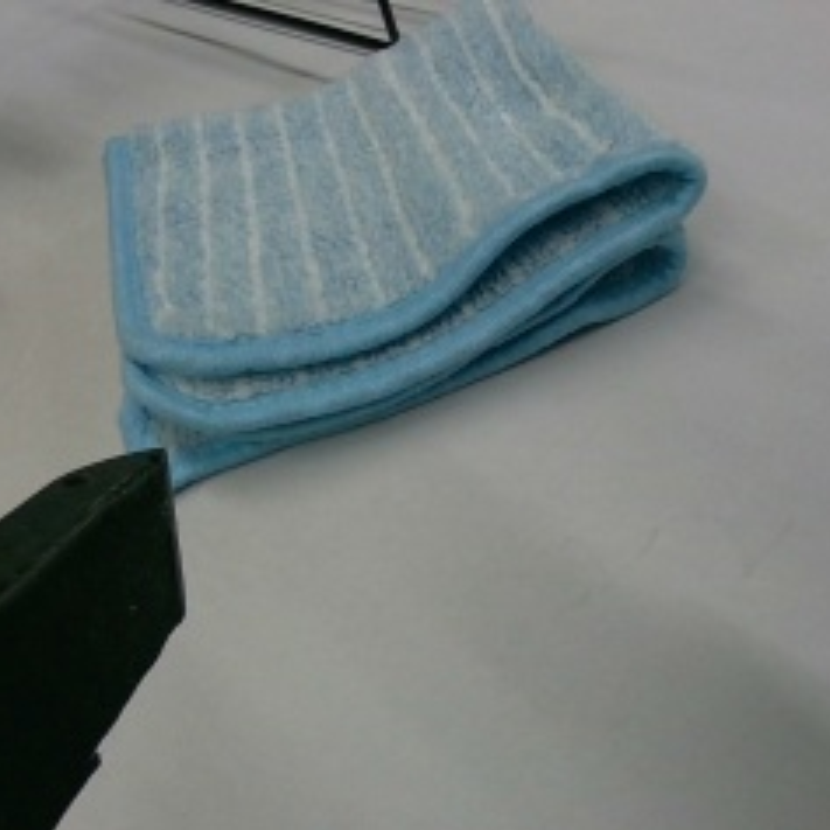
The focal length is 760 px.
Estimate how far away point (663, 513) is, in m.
0.154
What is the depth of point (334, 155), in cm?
22.6
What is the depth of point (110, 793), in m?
0.142
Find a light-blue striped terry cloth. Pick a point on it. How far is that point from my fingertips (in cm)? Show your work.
Where the fingertips would meet: at (534, 464), depth ≈ 11.2 cm
Light-blue striped terry cloth: at (379, 232), depth ≈ 19.4 cm
Forward = object depth − fingertip depth = 19.4 − 11.2 = 8.2 cm
Right of the fingertips ≈ -3.3 cm
Down from the fingertips ≈ -5.4 cm
Distance = √(forward² + right² + down²) = √(8.2² + (-3.3)² + (-5.4)²) = 10.4 cm
